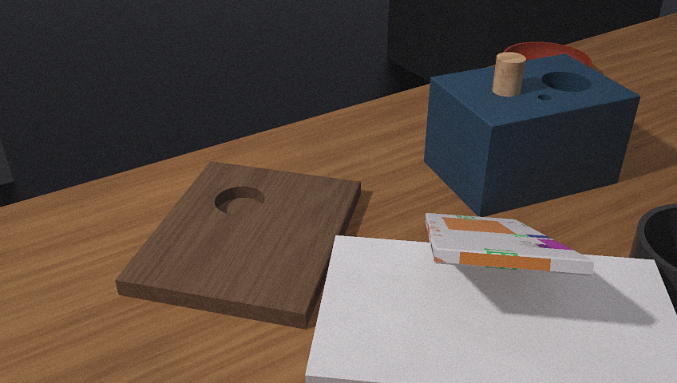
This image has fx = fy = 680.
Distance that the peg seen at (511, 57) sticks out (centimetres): 1.7
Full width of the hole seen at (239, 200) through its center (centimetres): 2.3
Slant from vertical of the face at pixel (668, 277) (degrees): 1
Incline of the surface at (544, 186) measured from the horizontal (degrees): 90
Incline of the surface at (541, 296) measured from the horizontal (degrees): 0
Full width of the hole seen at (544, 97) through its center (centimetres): 0.6
